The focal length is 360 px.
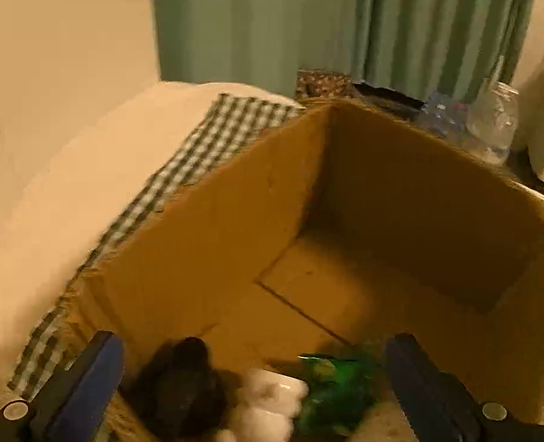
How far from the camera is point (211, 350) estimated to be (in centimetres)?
27.8

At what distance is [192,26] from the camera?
0.672 m

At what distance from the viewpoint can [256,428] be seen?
0.204 metres

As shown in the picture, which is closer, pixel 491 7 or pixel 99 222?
pixel 99 222

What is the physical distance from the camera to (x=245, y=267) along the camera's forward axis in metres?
0.298

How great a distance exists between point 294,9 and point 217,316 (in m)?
1.104

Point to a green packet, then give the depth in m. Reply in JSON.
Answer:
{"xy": [336, 389], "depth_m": 0.235}

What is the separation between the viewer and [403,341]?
9.8 cm

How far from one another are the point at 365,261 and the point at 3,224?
41.0cm

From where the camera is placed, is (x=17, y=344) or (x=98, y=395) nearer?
(x=98, y=395)

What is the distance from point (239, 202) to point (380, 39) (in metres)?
1.901

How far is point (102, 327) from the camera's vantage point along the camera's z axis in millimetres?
174

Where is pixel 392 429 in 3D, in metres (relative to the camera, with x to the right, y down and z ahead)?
(0.076, 0.127, 0.189)

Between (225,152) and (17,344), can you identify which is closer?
(17,344)

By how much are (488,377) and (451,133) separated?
1440 millimetres

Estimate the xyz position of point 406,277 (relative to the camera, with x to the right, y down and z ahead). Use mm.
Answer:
(130, 54, 332)

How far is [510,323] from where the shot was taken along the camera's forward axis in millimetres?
231

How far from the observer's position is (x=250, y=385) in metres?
0.220

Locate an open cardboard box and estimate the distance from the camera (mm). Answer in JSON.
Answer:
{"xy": [209, 235], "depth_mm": 233}
